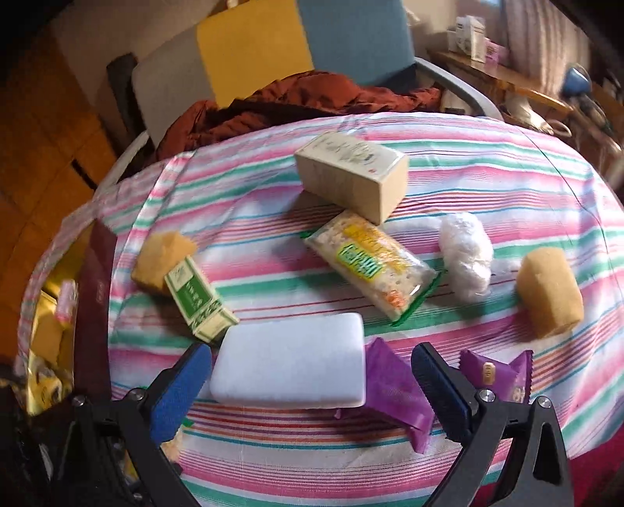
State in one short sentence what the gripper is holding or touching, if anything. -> The gripper isn't holding anything.
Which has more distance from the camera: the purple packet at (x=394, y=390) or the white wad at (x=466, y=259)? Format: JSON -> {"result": "white wad"}
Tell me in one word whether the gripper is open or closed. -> Open
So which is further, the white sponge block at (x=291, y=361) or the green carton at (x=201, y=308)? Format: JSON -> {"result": "green carton"}
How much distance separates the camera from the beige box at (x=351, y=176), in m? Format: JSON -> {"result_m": 0.186}
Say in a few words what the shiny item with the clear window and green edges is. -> a packaged snack bar
